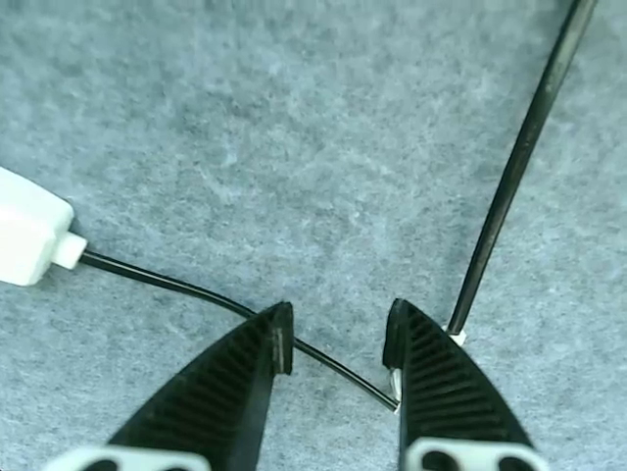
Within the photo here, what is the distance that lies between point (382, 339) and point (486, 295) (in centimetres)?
4.3

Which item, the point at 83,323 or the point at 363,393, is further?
the point at 363,393

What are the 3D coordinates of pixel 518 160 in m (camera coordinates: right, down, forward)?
(0.056, -0.022, 0.129)

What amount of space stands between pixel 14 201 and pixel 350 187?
100 millimetres

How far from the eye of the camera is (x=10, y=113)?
0.128 m

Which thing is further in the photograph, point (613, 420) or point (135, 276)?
point (613, 420)

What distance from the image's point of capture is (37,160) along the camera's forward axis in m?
0.135

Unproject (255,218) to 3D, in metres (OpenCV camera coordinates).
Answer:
(-0.023, -0.006, 0.147)

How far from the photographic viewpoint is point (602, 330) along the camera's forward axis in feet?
0.573

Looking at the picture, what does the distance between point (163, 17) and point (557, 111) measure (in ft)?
0.369

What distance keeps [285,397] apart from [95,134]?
0.130 metres

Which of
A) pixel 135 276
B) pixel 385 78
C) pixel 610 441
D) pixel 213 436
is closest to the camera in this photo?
pixel 213 436

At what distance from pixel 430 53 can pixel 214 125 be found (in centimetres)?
6.4

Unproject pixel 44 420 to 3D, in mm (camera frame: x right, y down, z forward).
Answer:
(-127, 83, 201)

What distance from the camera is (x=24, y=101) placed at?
0.413ft

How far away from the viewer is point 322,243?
5.99 inches

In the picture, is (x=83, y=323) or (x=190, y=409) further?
(x=83, y=323)

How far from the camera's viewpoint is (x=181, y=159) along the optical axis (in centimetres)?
13.5

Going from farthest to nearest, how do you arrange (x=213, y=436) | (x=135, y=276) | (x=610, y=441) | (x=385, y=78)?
(x=610, y=441)
(x=135, y=276)
(x=385, y=78)
(x=213, y=436)

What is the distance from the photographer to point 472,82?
12.4cm

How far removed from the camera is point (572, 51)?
11.7 centimetres

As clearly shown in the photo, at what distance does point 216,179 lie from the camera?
5.47 inches

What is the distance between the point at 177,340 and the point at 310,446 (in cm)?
8.7
